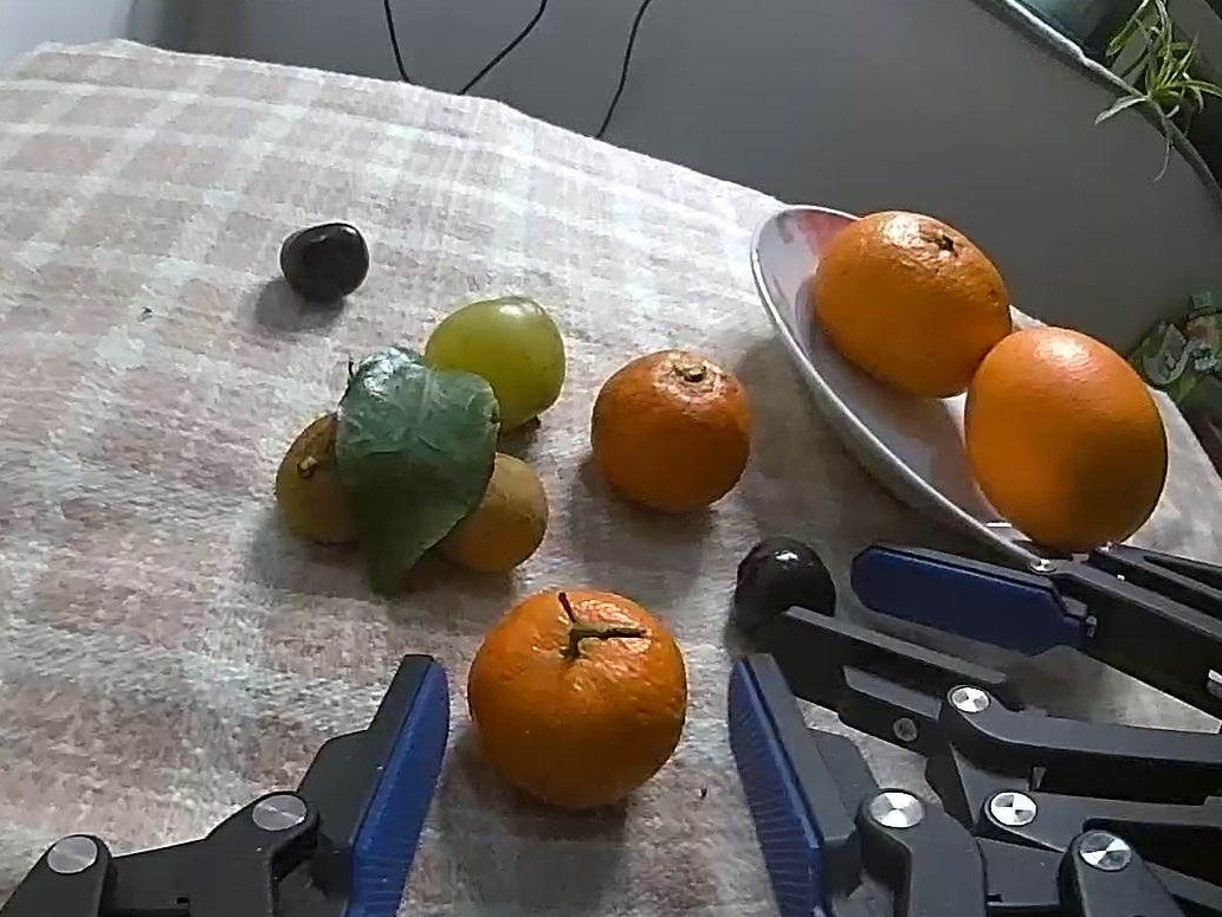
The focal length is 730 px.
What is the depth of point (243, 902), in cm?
6.1
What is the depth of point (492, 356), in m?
0.166
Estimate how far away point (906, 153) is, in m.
0.605
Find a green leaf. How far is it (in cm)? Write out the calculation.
Pixel: (416, 432)
Endpoints: (337, 469), (491, 469)
Size in the image = 491 - 337 = 154 px
Physical size ~ 2.9 cm
Distance from the camera = focal length * physical size / size in the image = 730 * 2.9 / 154 = 13.7 cm
